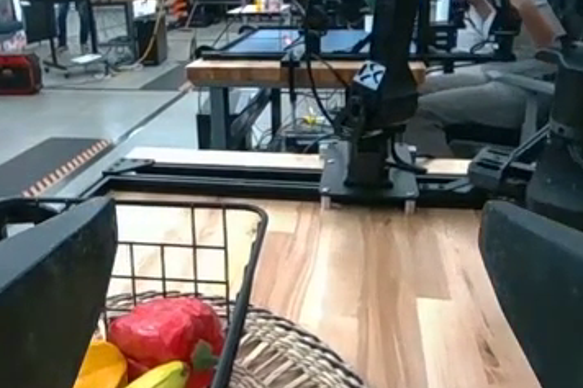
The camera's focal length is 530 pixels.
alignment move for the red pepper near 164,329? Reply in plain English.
Shift it 7.8 cm to the left and 19.4 cm down.

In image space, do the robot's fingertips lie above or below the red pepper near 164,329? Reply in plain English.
The robot's fingertips appear above the red pepper near 164,329 in the shot.

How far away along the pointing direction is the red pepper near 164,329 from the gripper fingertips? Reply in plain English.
19.7 cm or so.

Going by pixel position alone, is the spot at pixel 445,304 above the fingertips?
No.

